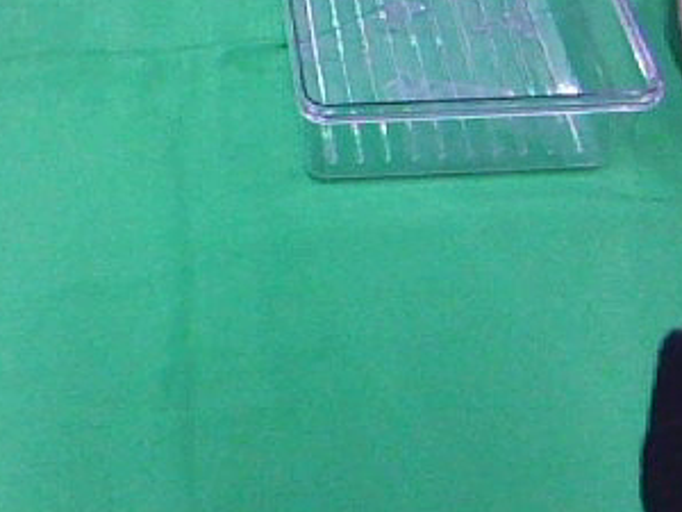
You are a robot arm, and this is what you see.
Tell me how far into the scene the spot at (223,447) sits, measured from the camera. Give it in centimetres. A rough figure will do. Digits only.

38

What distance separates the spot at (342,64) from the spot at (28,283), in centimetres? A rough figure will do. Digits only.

16

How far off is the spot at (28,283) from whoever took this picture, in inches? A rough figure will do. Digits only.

16

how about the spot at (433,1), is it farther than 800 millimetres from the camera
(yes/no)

no

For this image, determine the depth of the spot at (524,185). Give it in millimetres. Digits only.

453

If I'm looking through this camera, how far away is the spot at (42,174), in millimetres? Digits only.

434

